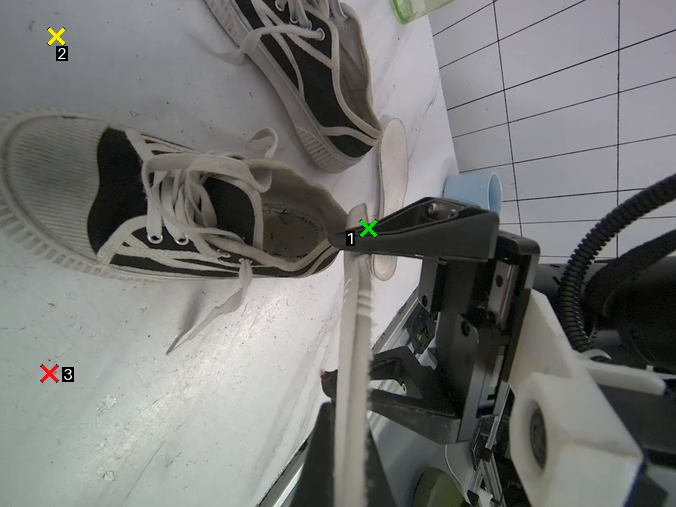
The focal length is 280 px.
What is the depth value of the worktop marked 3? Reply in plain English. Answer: Depth: 179mm.
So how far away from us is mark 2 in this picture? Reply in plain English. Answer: It's about 178mm away.
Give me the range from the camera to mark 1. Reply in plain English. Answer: About 159mm.
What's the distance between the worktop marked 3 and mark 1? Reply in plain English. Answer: 218mm or so.
